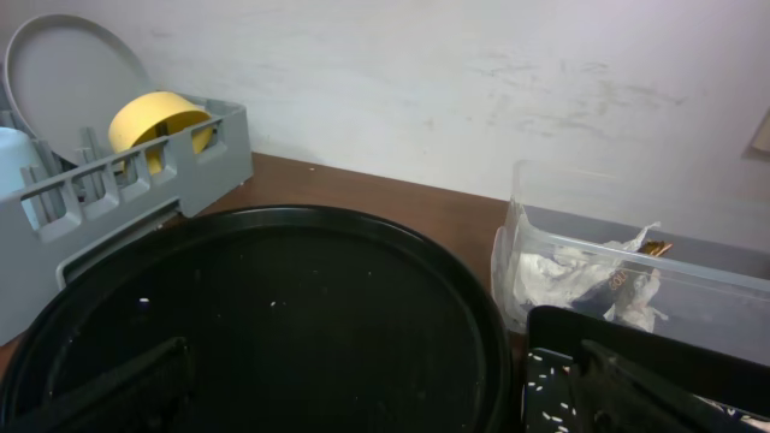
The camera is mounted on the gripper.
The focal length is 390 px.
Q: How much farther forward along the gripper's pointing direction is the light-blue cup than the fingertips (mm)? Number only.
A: 266
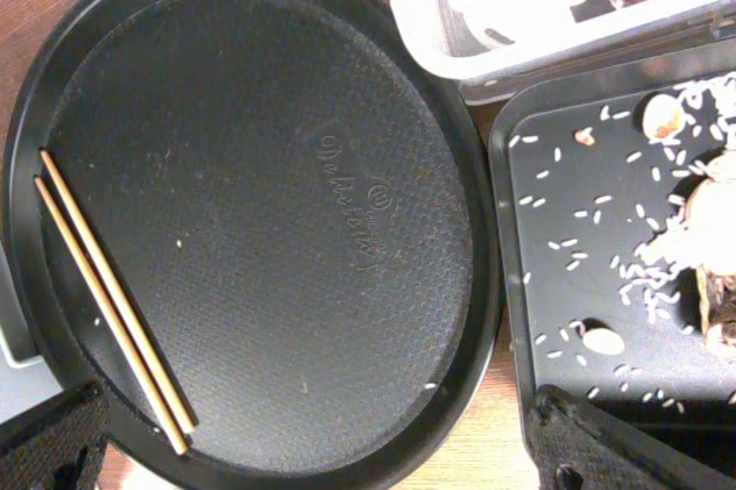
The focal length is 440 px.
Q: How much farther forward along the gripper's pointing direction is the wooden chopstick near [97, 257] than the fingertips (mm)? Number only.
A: 228
